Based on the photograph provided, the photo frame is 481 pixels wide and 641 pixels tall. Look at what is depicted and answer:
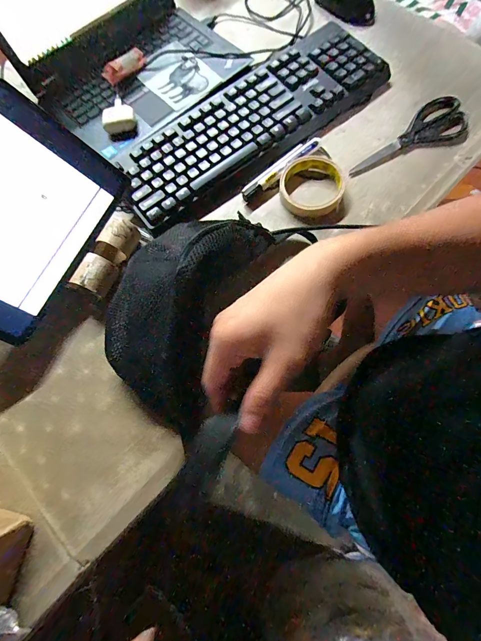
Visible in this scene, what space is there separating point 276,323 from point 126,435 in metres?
0.243

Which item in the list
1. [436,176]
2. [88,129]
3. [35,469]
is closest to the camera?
[35,469]

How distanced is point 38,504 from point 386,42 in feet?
2.605

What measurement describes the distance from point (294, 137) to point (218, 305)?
27.4cm

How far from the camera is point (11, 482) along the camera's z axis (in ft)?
1.049

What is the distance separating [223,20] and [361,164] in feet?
1.343

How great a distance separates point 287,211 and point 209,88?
0.265 m

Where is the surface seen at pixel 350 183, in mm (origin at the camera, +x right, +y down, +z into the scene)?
(154, -191, 422)

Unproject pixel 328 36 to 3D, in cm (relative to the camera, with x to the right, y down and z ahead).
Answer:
(14.0, -45.3, 48.2)

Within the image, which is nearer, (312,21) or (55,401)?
(55,401)

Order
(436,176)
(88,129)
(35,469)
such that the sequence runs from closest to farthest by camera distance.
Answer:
1. (35,469)
2. (436,176)
3. (88,129)

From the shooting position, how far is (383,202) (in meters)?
0.408

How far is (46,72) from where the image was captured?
19.83 inches

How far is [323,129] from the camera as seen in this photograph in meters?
0.446

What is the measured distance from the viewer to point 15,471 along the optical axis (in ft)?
1.063

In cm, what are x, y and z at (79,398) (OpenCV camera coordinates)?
(-18.5, 8.9, 34.7)

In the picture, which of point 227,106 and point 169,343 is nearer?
point 169,343

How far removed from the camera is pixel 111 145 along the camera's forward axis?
0.471 m

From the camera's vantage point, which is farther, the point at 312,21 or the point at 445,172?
the point at 312,21

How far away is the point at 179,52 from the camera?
52.7 centimetres

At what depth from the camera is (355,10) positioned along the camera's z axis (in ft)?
1.694

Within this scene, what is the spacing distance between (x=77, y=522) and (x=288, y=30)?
79.7 centimetres

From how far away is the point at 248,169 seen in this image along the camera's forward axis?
432mm
